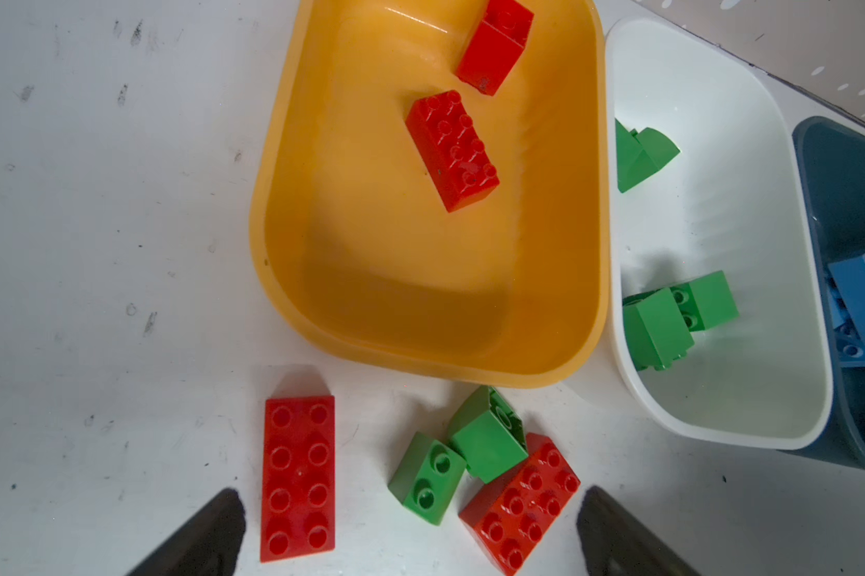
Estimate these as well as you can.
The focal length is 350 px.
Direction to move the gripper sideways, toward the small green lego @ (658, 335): right.
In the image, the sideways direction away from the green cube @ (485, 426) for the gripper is left.
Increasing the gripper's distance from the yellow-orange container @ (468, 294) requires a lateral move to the left.
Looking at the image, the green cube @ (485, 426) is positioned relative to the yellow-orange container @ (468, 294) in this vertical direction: down.
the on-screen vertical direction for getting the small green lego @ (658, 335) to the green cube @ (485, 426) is down
